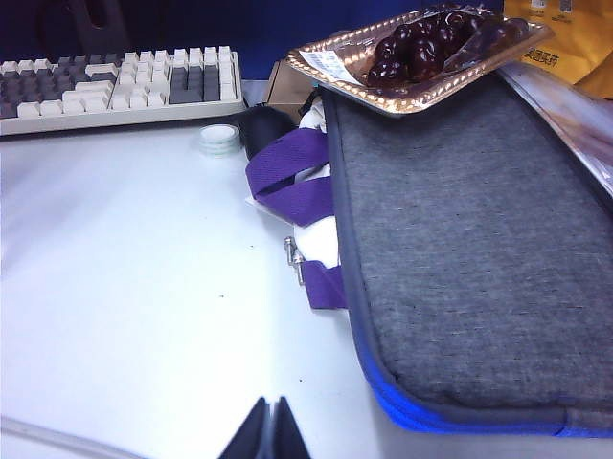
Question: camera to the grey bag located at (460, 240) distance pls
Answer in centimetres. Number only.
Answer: 25

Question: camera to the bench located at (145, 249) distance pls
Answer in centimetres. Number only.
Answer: 34

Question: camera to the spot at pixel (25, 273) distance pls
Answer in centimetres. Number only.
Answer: 32

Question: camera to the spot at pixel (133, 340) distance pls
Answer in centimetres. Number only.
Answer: 27

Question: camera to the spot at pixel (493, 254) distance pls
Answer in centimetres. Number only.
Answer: 24

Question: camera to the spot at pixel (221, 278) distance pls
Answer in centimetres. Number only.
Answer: 32

